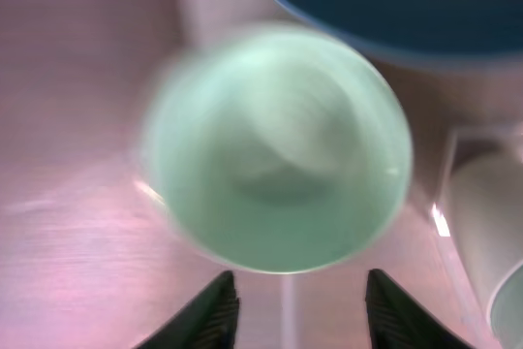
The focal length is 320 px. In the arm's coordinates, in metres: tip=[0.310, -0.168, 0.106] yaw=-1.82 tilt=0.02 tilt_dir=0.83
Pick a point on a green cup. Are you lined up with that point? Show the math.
Green cup: pixel (277, 141)
Where the gripper would land: (307, 152)
Error right in the image ≈ -0.018 m
Error up in the image ≈ 0.008 m
Image right, in the arm's axes = (cos(yaw), sin(yaw)) = (cos(-1.82), sin(-1.82)) = (-0.247, -0.969)
Image up, in the arm's axes = (-sin(yaw), cos(yaw)) = (0.969, -0.247)
Move = error right * image right + error up * image up = -0.018 * (-0.247, -0.969) + 0.008 * (0.969, -0.247) = (0.012, 0.015) m
Goal = tip + move = (0.310, -0.168) + (0.012, 0.015) = (0.322, -0.153) m
Distance to move = sqrt(0.012^2 + 0.015^2) = 0.019 m
Lined up (within 0.02 m)? 0.019 < 0.02, so yes
